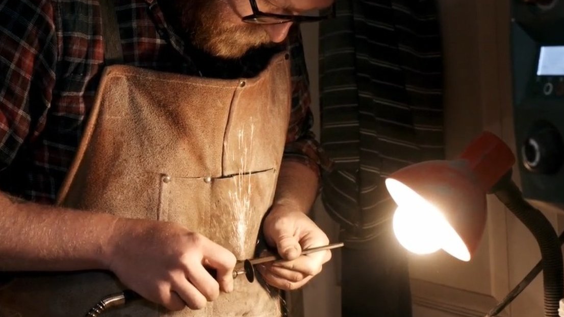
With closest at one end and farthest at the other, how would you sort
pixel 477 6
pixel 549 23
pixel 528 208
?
pixel 549 23 → pixel 528 208 → pixel 477 6

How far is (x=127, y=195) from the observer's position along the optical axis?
146cm

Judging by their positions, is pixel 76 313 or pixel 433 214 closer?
pixel 433 214

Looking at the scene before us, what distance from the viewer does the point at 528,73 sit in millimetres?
1045

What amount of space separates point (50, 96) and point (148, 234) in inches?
10.0

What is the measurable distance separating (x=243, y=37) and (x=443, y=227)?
18.4 inches

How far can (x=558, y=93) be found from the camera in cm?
100

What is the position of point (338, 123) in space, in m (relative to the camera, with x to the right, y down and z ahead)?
(0.11, -0.07, 1.98)

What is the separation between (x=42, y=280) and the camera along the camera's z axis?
4.82 ft

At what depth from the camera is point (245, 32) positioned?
4.85 ft

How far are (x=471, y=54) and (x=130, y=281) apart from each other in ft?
2.81

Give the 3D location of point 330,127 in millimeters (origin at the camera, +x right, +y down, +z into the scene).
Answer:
(99, -63, 1999)

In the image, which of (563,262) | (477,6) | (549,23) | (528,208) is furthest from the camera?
(477,6)

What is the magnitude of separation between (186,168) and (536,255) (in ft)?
2.23

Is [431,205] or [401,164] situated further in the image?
[401,164]

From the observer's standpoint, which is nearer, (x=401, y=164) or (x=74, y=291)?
(x=74, y=291)

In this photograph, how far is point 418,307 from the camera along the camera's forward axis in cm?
210

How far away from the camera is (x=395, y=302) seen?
80.4 inches

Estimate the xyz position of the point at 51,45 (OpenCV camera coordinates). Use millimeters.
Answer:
(-333, -162, 1391)

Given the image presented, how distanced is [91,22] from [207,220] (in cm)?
35

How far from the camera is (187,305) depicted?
1356mm

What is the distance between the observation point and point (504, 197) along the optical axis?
4.16ft

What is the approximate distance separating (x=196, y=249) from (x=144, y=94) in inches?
10.6
